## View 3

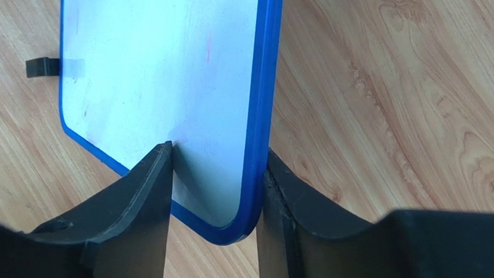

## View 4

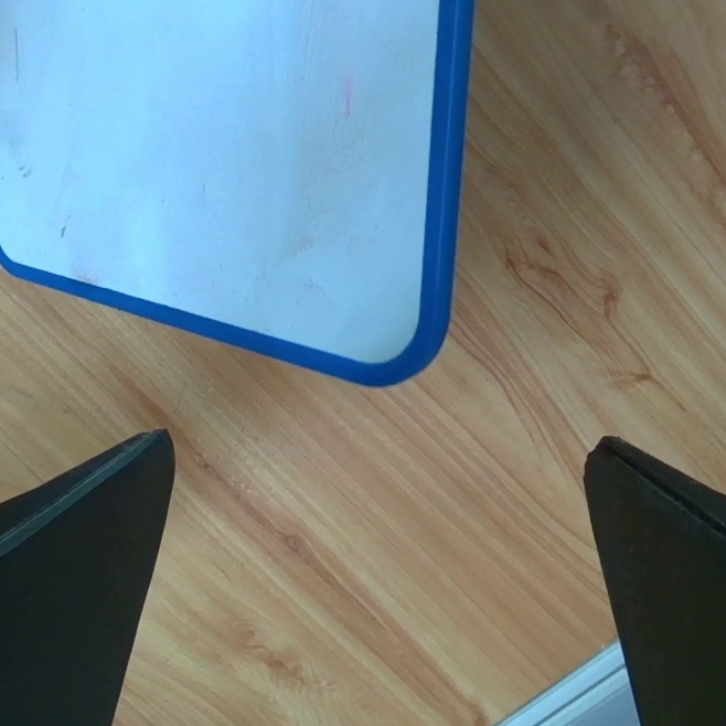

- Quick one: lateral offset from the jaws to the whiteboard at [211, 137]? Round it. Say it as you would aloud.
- Left by two inches
